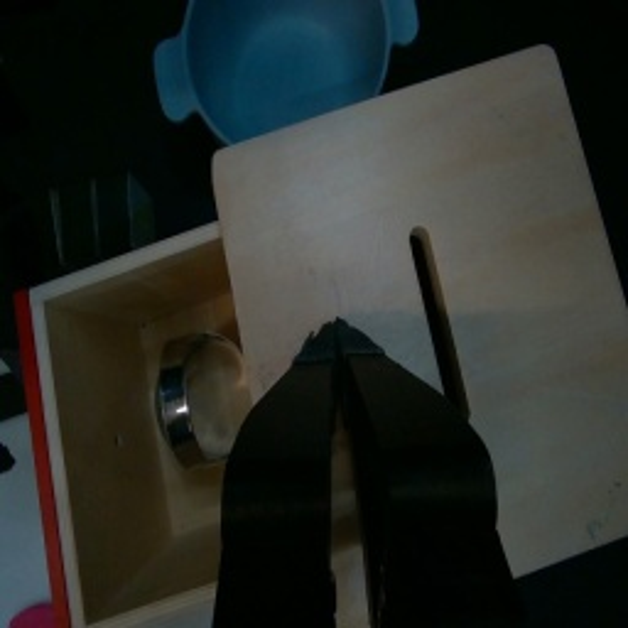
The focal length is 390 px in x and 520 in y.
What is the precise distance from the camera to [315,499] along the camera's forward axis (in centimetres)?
7.0

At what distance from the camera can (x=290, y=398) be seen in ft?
0.316

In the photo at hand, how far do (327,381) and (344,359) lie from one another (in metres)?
0.015

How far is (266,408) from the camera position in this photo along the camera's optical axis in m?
0.092

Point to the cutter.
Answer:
(202, 393)

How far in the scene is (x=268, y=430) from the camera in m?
0.083

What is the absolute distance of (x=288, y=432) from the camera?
0.272ft

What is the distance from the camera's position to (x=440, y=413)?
86mm

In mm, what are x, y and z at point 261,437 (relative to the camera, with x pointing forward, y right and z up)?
(81, -11, -19)

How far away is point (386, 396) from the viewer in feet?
0.313

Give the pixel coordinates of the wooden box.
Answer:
(467, 222)

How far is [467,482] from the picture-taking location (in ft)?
0.232

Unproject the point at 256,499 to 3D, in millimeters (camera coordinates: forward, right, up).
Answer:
(71, -10, -26)

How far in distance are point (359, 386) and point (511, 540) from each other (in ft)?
0.304
